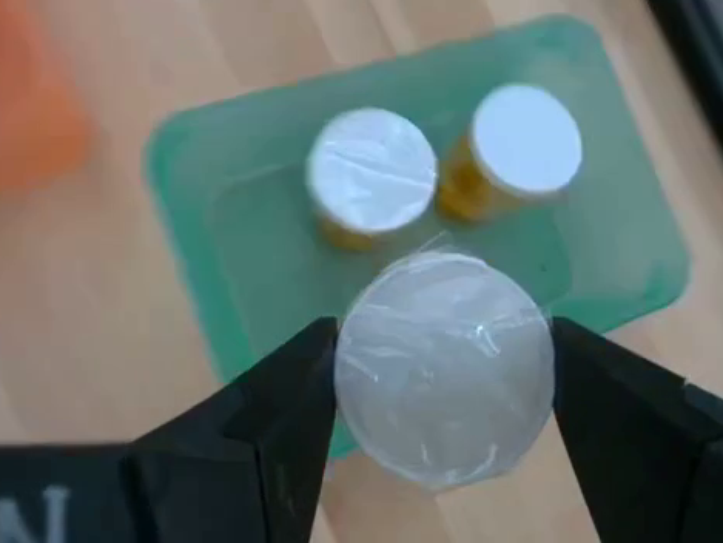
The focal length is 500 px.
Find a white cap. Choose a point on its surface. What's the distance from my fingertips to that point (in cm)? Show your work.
Where the fingertips would meet: pixel (443, 352), depth: about 10.9 cm
White cap: pixel (373, 159), depth: about 17.7 cm
Ahead = object depth - fingertip depth = 17.7 - 10.9 = 6.8 cm
Right of the fingertips: about -1.8 cm
Down from the fingertips: about -5.7 cm
Distance = sqrt(ahead^2 + right^2 + down^2) = sqrt(6.8^2 + (-1.8)^2 + (-5.7)^2) = 9.1 cm
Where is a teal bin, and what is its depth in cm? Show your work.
Position in the image: (589, 250)
Edge pixels: (184, 274), (647, 156)
Size in pixels = sqrt((647 - 184)^2 + (274 - 156)^2) = 478 px
True size: about 25.4 cm
Distance from the camera = focal length * true size / size in pixels = 500 * 25.4 / 478 = 26.6 cm
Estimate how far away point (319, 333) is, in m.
0.099
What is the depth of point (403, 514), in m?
0.231
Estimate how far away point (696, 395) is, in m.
0.072
